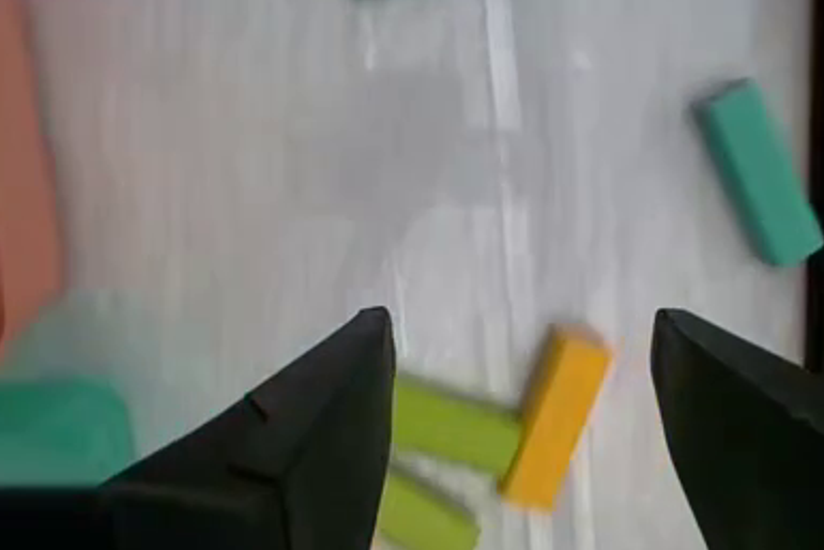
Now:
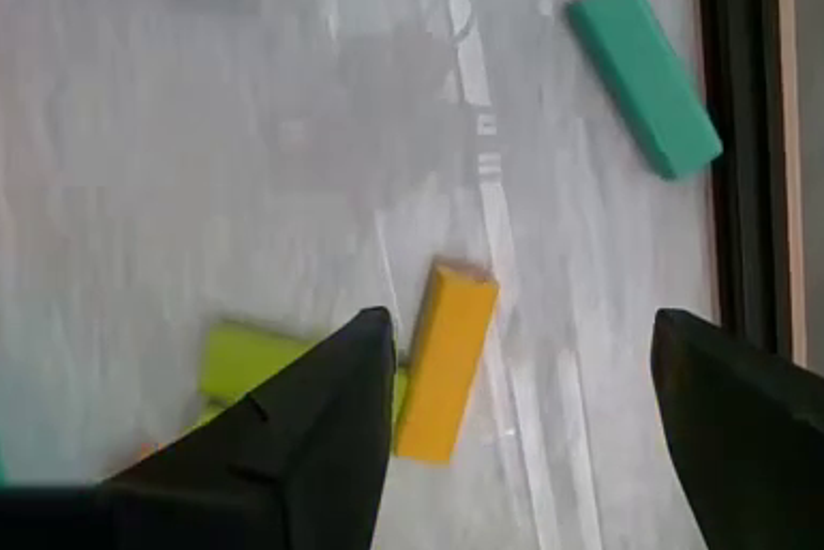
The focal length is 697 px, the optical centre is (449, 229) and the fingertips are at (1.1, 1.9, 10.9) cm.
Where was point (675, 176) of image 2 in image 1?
[777, 263]
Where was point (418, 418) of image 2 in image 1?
[526, 467]
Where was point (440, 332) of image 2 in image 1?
[555, 392]
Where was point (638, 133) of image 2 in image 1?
[749, 225]
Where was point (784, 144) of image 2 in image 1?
out of view
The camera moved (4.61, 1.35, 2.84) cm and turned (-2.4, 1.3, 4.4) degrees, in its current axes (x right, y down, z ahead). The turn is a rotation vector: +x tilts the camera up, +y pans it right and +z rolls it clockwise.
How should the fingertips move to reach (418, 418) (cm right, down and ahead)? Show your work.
Match in image 1: (526, 467)
Lens distortion: small
With the camera's turn undone = (526, 467) rotated by (2.4, -1.3, -4.4) degrees = (526, 428)
Shift in x = 526 − 418 = 108 px
Pixels from centre = 526 − 449 = 77 px
Depth = (focal length × move right − pixels from centre × move ahead) / shift = (697 × 4.61 − 77 × 2.84) / 108 = (3213.17 − 218.68) / 108 = 2994.49 / 108 = 27.7 cm
Right of the camera = (x − centre x) × depth / focal length = (418 − 449) × 27.7 / 697 = -1.2 cm
Down from the camera = (y − centre y) × depth / focal length = (418 − 229) × 27.7 / 697 = 7.5 cm
From the fingertips = (right, down, depth) − fingertips = (-1.2, 7.5, 27.7) − (1.1, 1.9, 10.9) = (-2.3, 5.6, 16.8) cm
Between the fingers? no
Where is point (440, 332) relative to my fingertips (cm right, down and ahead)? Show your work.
Match in image 1: (555, 392)
Lens distortion: small
With the camera's turn undone = (555, 392) rotated by (2.4, -1.3, -4.4) degrees = (549, 353)
Shift in x = 549 − 440 = 109 px
Pixels from centre = 549 − 449 = 100 px
Depth = (focal length × move right − pixels from centre × move ahead) / shift = (697 × 4.61 − 100 × 2.84) / 109 = (3213.17 − 284) / 109 = 2929.17 / 109 = 26.9 cm
Right of the camera = (x − centre x) × depth / focal length = (440 − 449) × 26.9 / 697 = -0.3 cm
Down from the camera = (y − centre y) × depth / focal length = (332 − 229) × 26.9 / 697 = 4.0 cm
From the fingertips = (right, down, depth) − fingertips = (-0.3, 4.0, 26.9) − (1.1, 1.9, 10.9) = (-1.4, 2.1, 16.0) cm
Between the fingers? no
